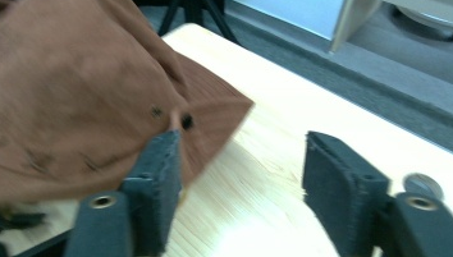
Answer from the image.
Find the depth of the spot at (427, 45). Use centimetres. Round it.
156

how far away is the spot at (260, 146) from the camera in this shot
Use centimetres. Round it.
43

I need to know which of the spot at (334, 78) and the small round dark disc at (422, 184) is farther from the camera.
spot at (334, 78)

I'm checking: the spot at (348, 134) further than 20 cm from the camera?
yep

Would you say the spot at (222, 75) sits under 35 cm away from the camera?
nope

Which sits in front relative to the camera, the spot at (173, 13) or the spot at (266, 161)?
spot at (266, 161)

